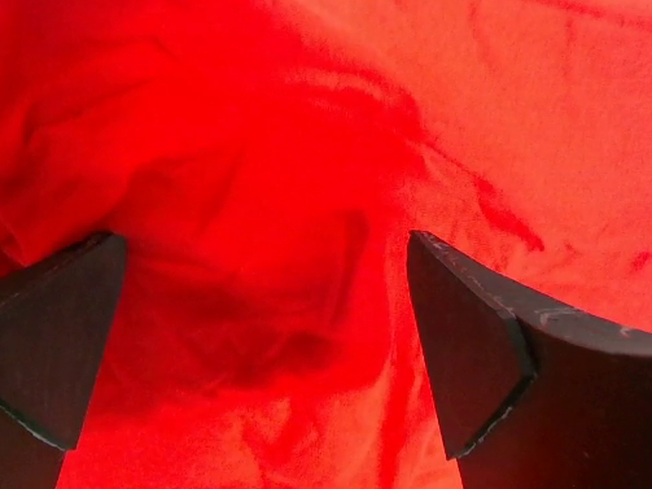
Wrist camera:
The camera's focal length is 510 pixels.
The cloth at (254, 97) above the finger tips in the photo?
Yes.

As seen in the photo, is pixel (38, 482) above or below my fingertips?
Pixel (38, 482) appears below the fingertips in the photo.

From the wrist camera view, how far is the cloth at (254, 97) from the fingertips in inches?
About 1.6 inches from the cloth at (254, 97).

